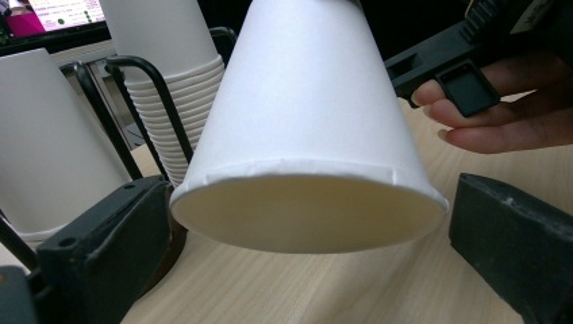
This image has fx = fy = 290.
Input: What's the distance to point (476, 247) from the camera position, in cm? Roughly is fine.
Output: 8 cm
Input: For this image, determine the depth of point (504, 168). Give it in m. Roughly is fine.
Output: 0.22 m
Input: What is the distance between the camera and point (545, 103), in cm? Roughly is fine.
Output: 15 cm
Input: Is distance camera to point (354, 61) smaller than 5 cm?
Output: no
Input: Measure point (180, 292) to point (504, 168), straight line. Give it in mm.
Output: 250 mm
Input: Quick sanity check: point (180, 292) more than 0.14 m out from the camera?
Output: yes
